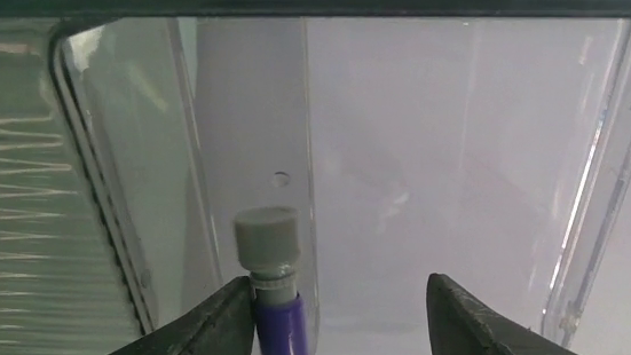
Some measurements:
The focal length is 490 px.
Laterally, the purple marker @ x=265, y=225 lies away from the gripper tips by 0.7 inches left.
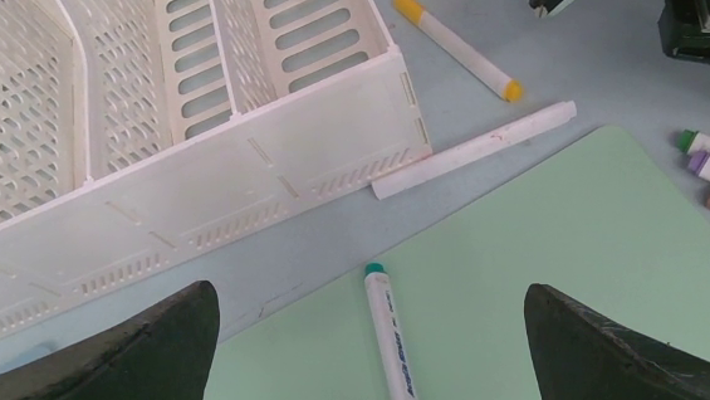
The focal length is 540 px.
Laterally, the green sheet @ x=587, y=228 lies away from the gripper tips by 4.4 inches right.
